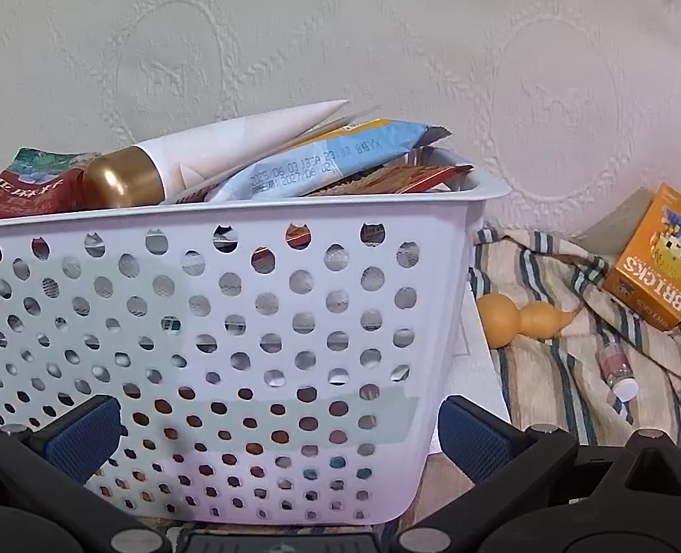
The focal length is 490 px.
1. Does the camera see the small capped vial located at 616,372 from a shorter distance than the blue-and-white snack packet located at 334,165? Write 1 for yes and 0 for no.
0
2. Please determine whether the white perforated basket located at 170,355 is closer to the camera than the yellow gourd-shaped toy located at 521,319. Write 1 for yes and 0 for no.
1
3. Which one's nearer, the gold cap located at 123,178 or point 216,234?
Point 216,234 is in front.
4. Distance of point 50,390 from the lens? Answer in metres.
Point 50,390 sits about 0.176 metres away.
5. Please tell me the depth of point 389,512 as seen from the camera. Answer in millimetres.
It's about 214 millimetres away.
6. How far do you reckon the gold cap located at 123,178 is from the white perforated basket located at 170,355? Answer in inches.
Somewhere around 3.4 inches.
